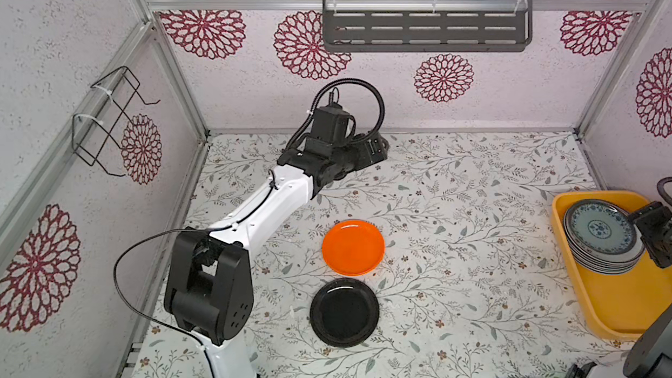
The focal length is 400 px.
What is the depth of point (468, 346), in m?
0.842
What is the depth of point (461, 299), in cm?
91.0
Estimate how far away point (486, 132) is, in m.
1.248
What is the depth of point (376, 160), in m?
0.813
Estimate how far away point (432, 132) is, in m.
1.255
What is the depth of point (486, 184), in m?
1.117
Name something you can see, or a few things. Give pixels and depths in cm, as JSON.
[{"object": "orange plastic plate", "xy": [351, 247], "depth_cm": 99.9}, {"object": "black plate", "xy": [344, 312], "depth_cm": 86.9}]
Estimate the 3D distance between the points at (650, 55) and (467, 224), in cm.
61.5
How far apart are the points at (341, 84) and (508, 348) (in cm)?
63.5
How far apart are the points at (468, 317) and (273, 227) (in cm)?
52.9
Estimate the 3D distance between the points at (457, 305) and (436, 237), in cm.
17.6
